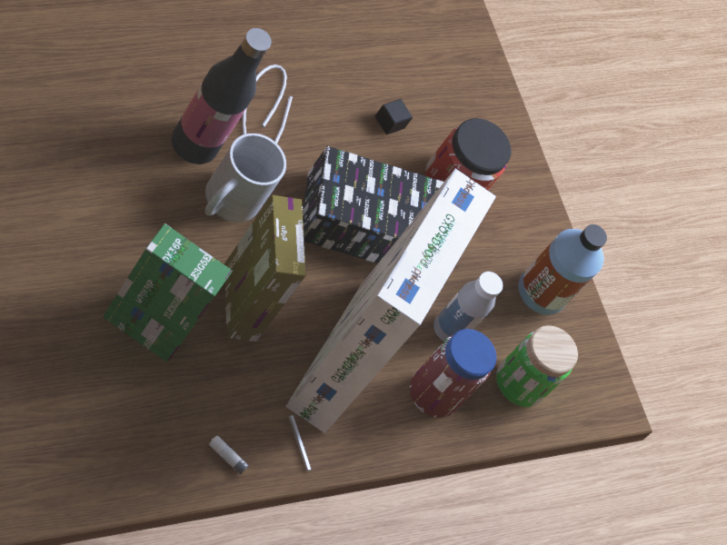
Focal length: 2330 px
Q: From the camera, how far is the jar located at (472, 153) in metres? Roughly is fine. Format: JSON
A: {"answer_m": 2.9}
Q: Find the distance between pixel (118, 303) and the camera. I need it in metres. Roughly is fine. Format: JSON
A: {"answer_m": 2.6}
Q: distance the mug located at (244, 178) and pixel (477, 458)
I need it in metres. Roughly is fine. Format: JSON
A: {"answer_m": 0.4}
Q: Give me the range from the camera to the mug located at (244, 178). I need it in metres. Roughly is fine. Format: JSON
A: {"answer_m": 2.7}
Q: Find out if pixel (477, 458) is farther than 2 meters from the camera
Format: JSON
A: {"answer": true}
